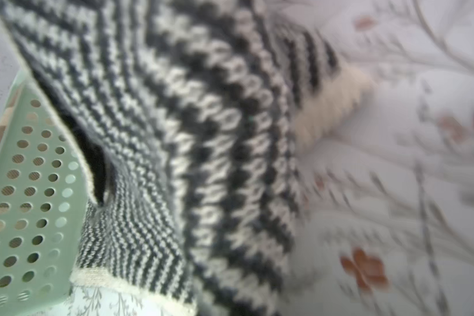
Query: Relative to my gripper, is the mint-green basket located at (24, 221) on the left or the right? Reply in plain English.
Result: The mint-green basket located at (24, 221) is positioned to the gripper's left.
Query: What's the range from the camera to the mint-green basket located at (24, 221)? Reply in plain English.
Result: The camera is separated from the mint-green basket located at (24, 221) by 19.3cm.
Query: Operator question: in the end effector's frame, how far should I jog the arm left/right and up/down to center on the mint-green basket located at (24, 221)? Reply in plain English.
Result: The alignment correction needed for the mint-green basket located at (24, 221) in the tool frame is 21.4cm left and 6.7cm down.
